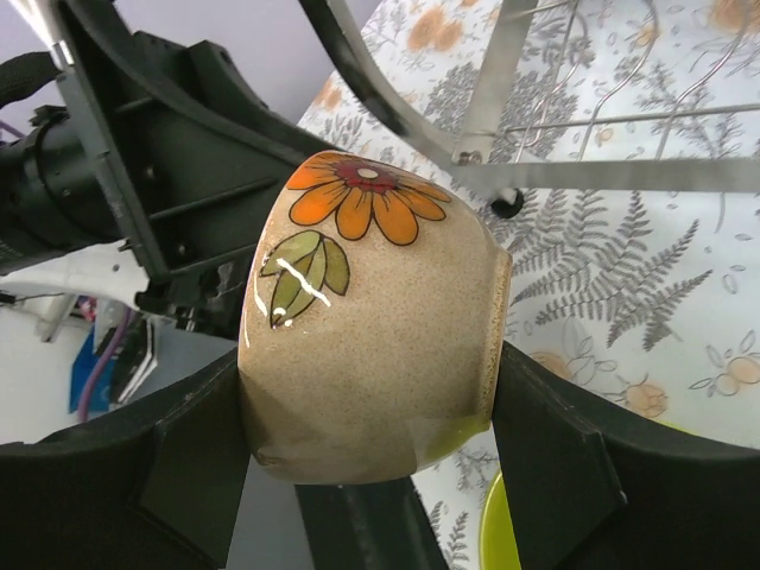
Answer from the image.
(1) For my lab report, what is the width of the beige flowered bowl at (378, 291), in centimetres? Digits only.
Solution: 6.7
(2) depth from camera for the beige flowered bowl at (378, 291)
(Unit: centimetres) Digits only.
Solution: 11.6
